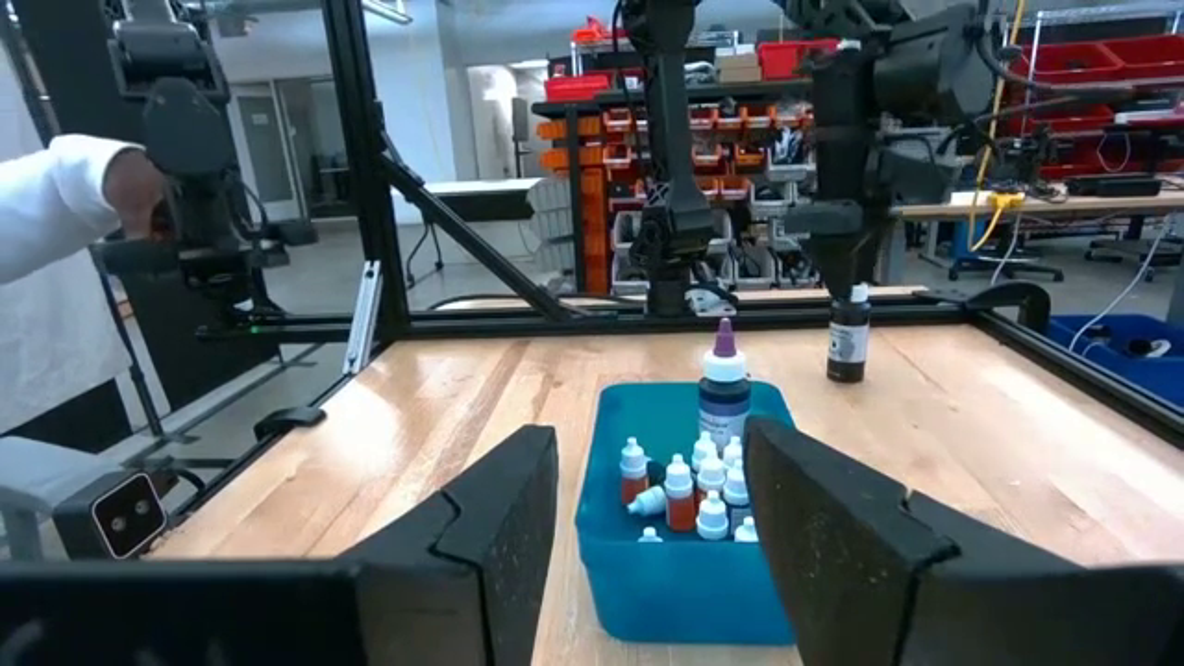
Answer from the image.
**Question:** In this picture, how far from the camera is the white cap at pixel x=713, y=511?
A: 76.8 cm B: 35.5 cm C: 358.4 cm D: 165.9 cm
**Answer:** B

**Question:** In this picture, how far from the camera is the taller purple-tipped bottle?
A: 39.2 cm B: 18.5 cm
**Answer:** A

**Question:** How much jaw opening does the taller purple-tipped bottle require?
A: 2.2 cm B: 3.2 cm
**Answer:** B

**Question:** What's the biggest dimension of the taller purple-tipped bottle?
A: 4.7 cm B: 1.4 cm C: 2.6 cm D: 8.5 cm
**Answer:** D

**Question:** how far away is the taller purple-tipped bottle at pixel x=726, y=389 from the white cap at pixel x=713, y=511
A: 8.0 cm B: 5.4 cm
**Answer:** A

